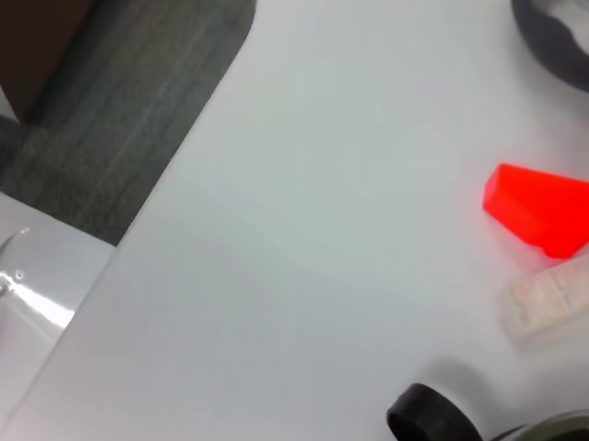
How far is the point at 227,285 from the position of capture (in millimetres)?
234

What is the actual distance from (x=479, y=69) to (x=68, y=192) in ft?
2.83

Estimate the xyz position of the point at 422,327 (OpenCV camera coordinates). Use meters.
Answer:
(0.040, 0.033, 0.232)

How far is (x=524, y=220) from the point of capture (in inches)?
9.29

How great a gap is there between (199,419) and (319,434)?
3.5 centimetres

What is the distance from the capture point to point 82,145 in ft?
3.52

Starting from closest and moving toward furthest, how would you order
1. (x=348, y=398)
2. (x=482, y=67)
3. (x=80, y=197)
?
1. (x=348, y=398)
2. (x=482, y=67)
3. (x=80, y=197)

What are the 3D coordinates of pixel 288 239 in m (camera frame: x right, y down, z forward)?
(-0.002, 0.006, 0.241)

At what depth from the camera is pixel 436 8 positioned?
27.9 cm

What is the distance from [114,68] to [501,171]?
0.96m

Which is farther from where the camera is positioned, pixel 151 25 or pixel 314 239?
pixel 151 25

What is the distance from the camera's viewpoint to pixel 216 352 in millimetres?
226

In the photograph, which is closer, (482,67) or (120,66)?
(482,67)

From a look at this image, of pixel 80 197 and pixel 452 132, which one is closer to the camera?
pixel 452 132

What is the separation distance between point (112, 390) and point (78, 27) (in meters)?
1.00

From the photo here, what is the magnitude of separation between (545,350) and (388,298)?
50mm

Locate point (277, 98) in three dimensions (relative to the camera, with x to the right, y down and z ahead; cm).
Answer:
(-0.6, -4.3, 26.1)

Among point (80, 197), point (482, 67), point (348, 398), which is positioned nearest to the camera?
point (348, 398)

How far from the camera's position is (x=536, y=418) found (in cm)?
22.4

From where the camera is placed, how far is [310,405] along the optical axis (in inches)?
8.72

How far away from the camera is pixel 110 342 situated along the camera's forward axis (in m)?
0.23

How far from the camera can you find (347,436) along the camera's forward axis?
0.22 meters

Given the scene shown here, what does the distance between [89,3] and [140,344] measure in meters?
1.00
